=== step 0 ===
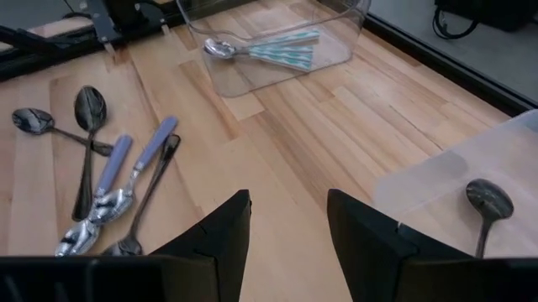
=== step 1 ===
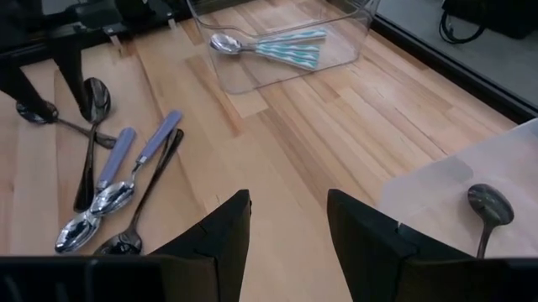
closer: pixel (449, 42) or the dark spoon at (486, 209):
the dark spoon at (486, 209)
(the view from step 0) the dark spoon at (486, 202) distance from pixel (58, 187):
466 mm
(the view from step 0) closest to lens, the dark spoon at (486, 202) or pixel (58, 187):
the dark spoon at (486, 202)
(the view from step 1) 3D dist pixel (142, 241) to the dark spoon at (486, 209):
338 mm
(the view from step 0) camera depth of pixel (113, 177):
321 mm
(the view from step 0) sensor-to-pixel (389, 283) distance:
65 mm
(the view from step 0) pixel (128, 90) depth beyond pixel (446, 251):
368 mm
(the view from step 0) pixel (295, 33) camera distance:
482 mm
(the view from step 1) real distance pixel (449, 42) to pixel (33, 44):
2241 mm
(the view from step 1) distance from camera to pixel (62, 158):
340 mm
